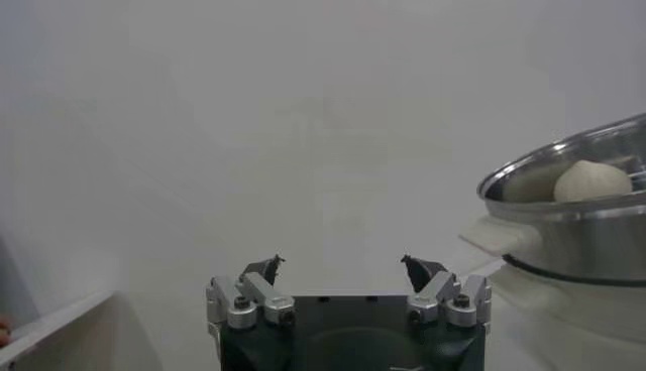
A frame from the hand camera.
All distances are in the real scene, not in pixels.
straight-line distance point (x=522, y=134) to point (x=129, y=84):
744 mm
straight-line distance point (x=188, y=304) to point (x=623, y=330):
677 mm
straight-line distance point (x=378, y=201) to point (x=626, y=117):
490 mm
